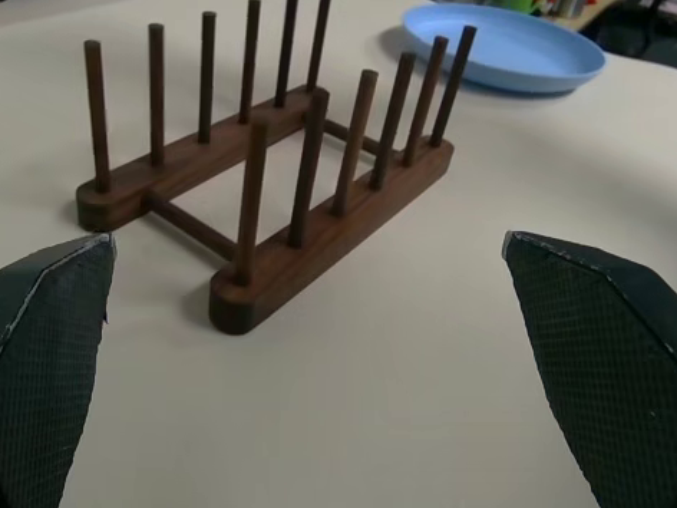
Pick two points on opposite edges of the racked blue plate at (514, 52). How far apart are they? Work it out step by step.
True size ≈ 18.0 cm
Edge pixels: (406, 28), (599, 71)
Size in pixels = √((599 − 406)² + (71 − 28)²) = 198 px
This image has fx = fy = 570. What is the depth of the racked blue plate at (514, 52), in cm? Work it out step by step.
Depth = focal length × true size / size in pixels = 570 × 18.0 / 198 = 51.8 cm
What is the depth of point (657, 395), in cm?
6.5
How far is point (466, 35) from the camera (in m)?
0.32
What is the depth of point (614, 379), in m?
0.07
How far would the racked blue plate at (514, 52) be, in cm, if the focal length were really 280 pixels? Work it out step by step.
Depth = focal length × true size / size in pixels = 280 × 18.0 / 198 = 25.5 cm
